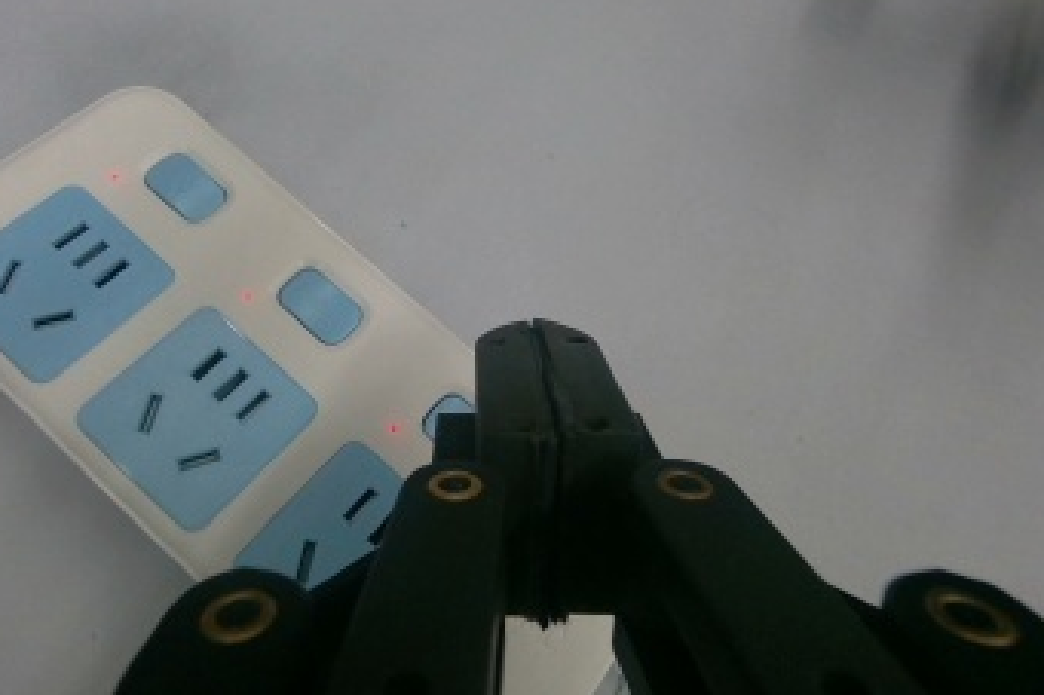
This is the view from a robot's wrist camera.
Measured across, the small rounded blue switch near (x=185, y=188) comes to 11 mm.
